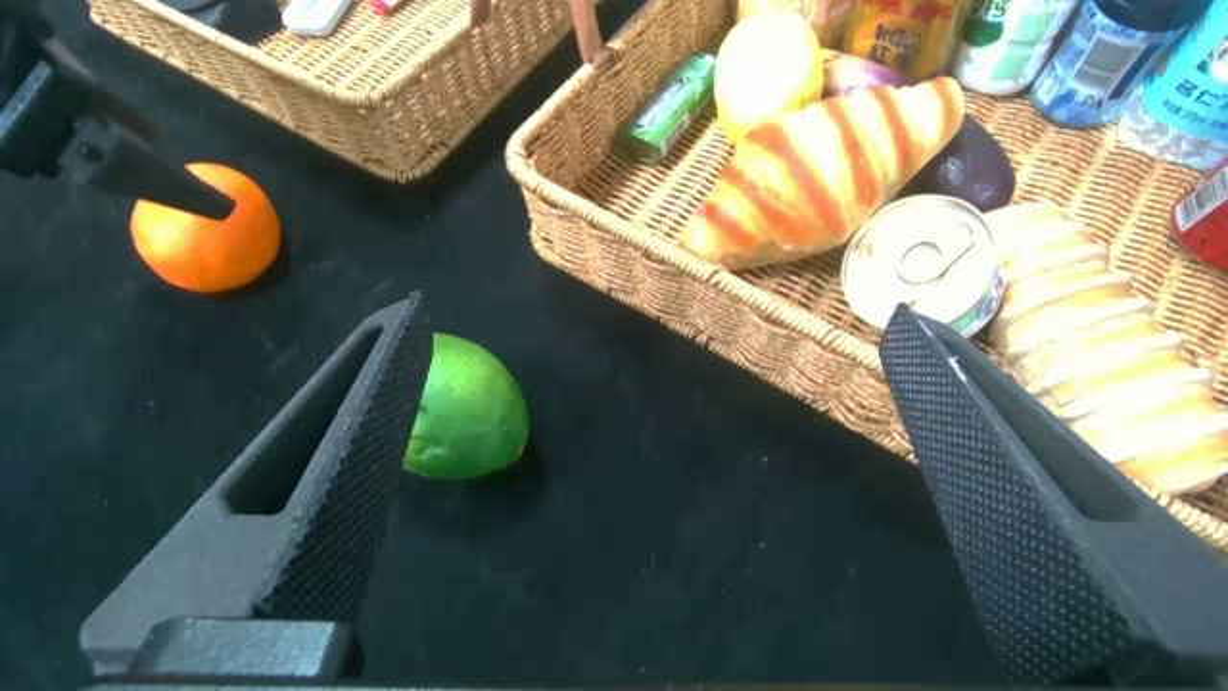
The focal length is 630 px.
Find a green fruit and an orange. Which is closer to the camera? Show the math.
Green fruit: pixel (471, 425), depth ≈ 26.8 cm
Orange: pixel (206, 256), depth ≈ 34.3 cm
Compare the depths: 26.8 < 34.3
Answer: green fruit
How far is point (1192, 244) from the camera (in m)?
0.313
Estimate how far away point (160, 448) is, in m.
0.332
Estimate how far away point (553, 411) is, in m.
0.323
